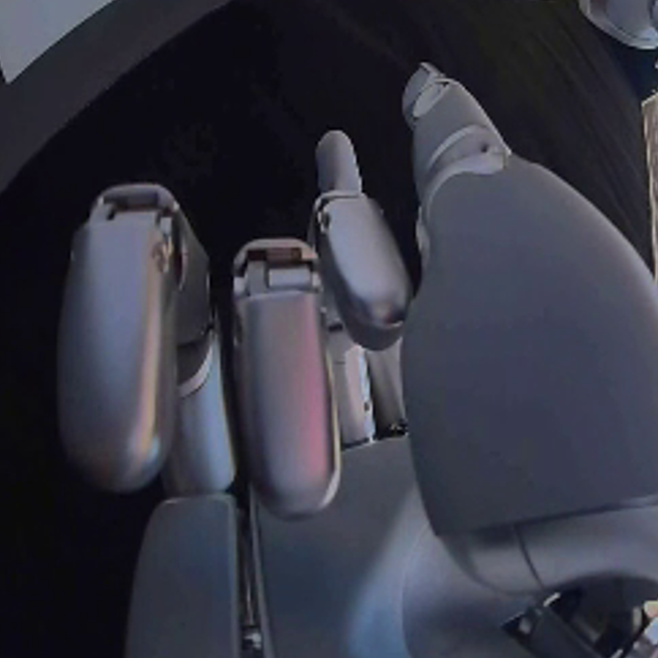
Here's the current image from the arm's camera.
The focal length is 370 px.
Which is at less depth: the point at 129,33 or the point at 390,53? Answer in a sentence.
Of the point at 129,33 and the point at 390,53, nearest the camera position is the point at 129,33.
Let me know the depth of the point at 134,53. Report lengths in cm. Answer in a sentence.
Measured from the camera, the point at 134,53 is 24.4 centimeters away.
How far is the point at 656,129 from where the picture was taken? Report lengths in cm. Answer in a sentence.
The range from the camera to the point at 656,129 is 148.6 centimeters.
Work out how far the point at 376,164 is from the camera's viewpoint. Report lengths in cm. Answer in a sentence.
From where the picture was taken, the point at 376,164 is about 55.5 centimeters away.
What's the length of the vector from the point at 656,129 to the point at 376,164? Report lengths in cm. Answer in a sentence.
The distance separating the point at 656,129 and the point at 376,164 is roughly 226.0 centimeters.
